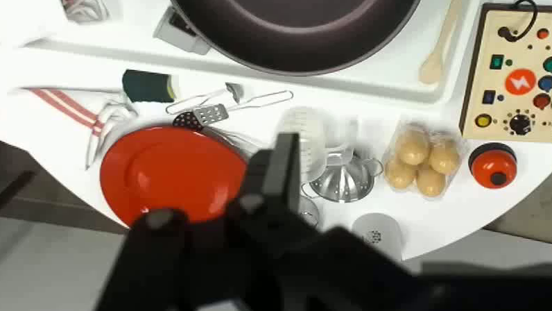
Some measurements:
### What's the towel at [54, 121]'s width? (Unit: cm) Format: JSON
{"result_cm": 15.8}

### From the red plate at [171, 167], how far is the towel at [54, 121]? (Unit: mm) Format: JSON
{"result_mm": 178}

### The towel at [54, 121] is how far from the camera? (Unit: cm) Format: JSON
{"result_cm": 74.0}

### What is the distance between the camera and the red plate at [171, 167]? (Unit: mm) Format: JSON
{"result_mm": 789}

